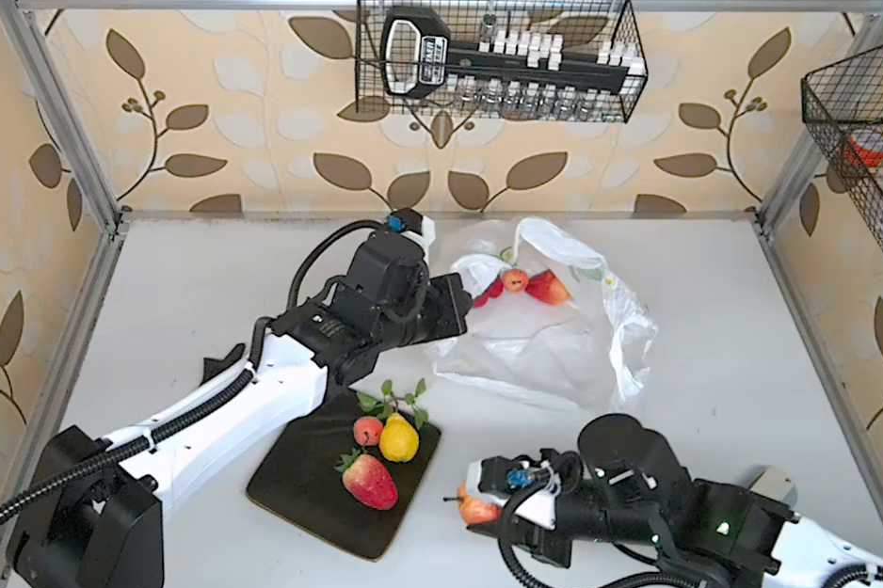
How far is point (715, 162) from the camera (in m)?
1.180
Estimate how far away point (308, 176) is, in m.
1.202
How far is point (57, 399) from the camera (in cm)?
104.1
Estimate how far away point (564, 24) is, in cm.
96.2
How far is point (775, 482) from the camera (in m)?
0.881
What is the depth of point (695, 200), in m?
1.241
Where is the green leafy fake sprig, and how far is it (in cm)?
(385, 405), 96.3 cm
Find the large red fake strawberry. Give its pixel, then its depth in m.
(370, 483), 0.867 m
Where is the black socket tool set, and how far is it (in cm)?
(521, 70), 84.7 cm
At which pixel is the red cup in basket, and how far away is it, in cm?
(867, 144), 89.0 cm
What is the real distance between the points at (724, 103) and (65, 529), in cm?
106.5
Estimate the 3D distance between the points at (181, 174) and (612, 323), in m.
0.789
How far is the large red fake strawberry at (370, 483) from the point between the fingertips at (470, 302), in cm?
26.0
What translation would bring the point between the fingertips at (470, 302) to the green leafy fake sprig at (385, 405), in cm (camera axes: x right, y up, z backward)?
-10.3, -14.6, -13.9
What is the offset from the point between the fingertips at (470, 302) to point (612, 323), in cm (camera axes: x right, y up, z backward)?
15.3, -2.2, 5.1
